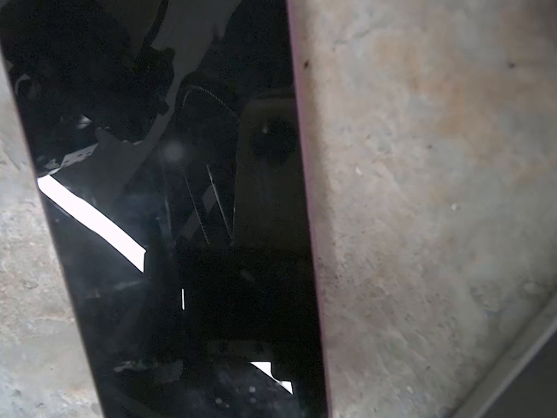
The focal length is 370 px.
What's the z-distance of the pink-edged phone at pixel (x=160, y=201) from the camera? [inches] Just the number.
3.8
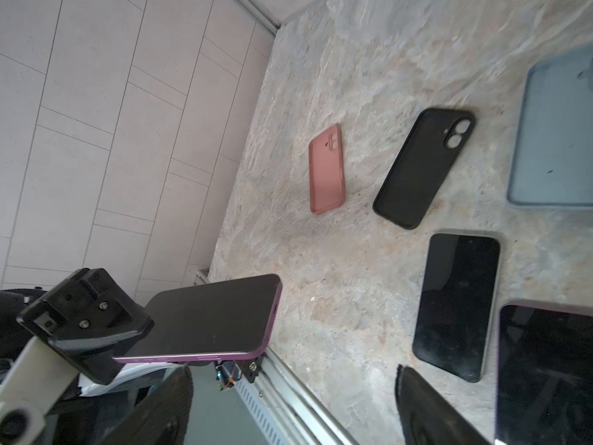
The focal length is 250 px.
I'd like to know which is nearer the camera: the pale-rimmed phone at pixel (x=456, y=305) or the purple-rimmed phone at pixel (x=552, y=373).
purple-rimmed phone
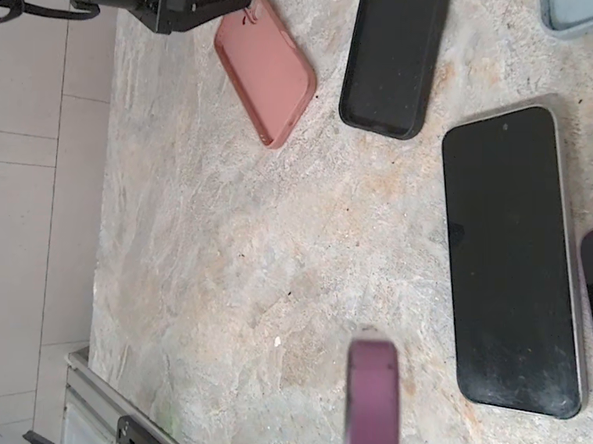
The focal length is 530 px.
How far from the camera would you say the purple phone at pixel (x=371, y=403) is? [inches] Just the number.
3.1
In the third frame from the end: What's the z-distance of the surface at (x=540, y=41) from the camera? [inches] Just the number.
4.0
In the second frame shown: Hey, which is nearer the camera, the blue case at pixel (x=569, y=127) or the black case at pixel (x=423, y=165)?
blue case
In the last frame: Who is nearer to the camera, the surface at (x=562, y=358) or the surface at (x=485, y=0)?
surface at (x=562, y=358)
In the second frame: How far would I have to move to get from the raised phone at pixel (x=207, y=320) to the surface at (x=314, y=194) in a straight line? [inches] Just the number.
13.2
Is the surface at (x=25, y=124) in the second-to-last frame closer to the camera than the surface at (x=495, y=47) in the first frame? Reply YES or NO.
NO
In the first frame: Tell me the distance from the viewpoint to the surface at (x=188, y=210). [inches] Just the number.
3.8
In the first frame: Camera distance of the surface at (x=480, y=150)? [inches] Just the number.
4.1
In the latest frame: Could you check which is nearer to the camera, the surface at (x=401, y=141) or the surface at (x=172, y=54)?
surface at (x=401, y=141)
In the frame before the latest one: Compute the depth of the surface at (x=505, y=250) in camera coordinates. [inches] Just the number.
10.6
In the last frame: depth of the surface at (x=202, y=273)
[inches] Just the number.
21.0
